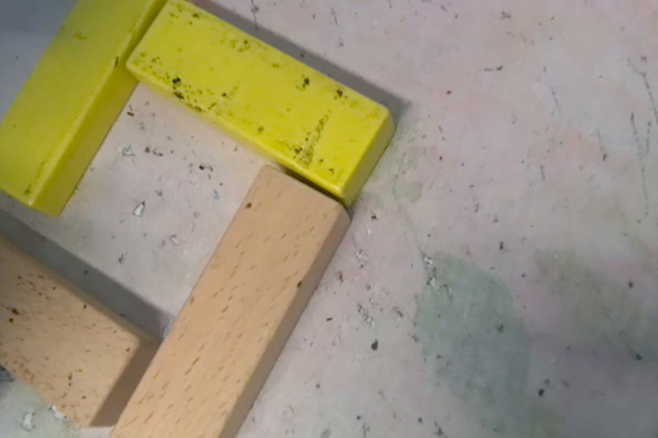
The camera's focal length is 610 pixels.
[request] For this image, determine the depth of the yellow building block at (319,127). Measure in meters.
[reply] 0.189m
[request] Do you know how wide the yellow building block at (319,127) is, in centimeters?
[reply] 3.0cm
